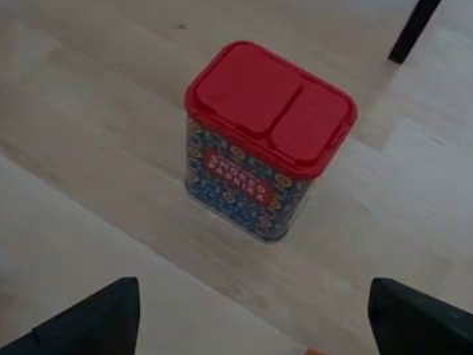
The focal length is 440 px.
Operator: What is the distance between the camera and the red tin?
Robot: It's roughly 7.0in from the lens.
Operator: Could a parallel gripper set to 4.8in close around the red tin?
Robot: Yes
